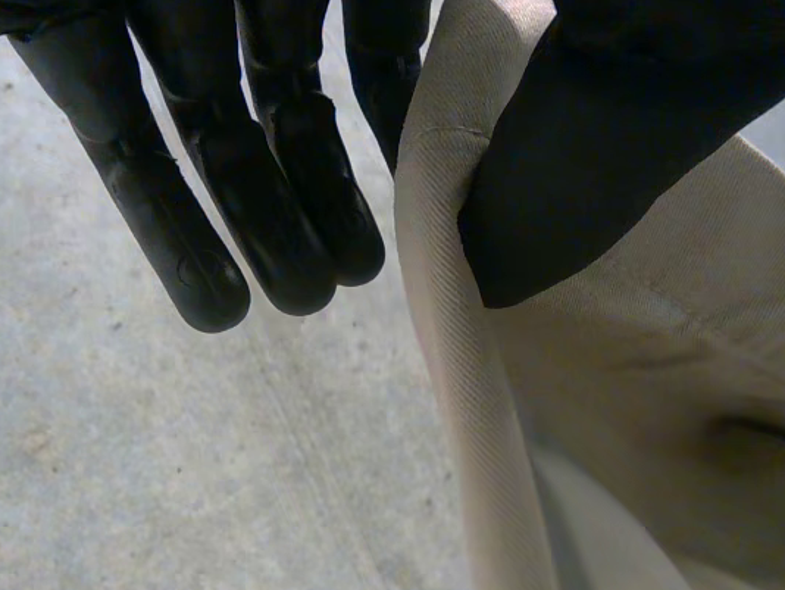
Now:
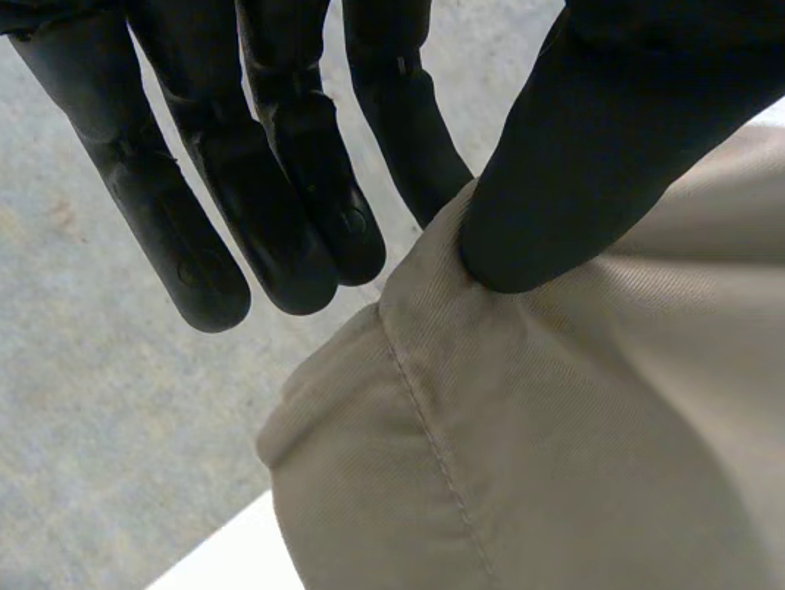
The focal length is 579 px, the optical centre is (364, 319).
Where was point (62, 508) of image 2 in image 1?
out of view
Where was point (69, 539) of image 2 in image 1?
out of view
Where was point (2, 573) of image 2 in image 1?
out of view
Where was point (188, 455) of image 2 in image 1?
out of view
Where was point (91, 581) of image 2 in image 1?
out of view
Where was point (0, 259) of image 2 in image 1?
out of view
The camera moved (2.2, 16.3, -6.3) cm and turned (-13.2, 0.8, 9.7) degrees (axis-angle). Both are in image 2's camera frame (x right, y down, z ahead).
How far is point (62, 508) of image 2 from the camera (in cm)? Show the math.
Match in image 1: out of view, so can't triangulate
Estimated depth ≈ 66.6 cm
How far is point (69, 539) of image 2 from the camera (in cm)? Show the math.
Match in image 1: out of view, so can't triangulate
Estimated depth ≈ 66.8 cm
